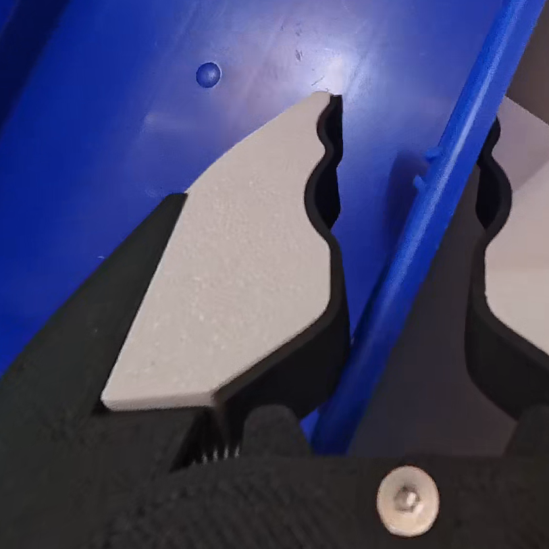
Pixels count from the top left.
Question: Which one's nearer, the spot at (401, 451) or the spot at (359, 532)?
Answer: spot at (359, 532)

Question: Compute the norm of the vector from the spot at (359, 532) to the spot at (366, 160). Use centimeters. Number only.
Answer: 13.6

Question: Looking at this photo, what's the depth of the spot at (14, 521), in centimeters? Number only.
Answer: 6.8

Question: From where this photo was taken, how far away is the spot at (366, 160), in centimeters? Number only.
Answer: 17.5

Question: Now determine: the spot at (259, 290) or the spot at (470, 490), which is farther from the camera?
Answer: spot at (259, 290)

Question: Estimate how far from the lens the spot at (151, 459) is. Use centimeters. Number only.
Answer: 6.9

